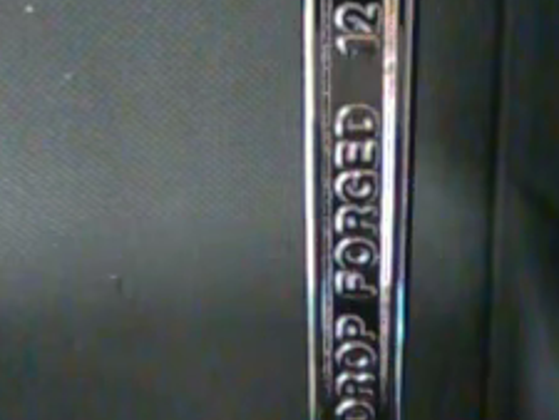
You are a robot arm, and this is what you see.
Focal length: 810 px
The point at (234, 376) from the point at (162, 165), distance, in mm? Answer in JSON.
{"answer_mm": 40}
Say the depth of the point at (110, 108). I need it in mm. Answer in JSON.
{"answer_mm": 124}
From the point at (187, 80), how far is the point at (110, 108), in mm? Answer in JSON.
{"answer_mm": 12}
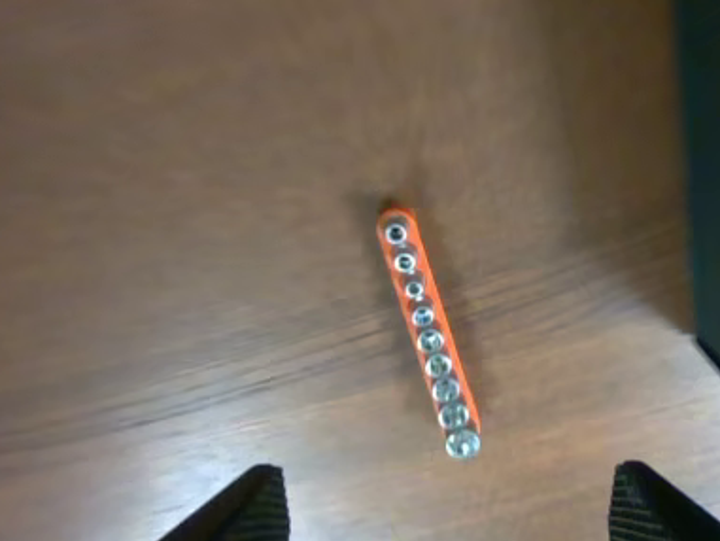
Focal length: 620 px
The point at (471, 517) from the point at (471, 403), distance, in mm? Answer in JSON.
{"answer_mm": 77}
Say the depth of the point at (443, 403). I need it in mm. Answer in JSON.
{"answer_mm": 272}
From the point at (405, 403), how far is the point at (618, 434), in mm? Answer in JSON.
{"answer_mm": 110}
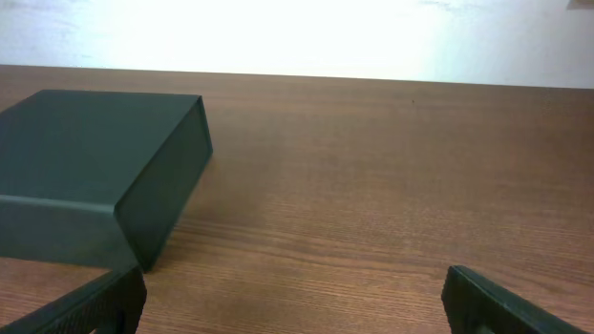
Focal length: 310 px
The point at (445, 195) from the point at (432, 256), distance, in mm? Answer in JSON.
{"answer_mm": 91}
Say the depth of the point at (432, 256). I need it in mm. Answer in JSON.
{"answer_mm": 282}
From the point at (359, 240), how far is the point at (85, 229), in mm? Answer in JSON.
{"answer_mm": 232}
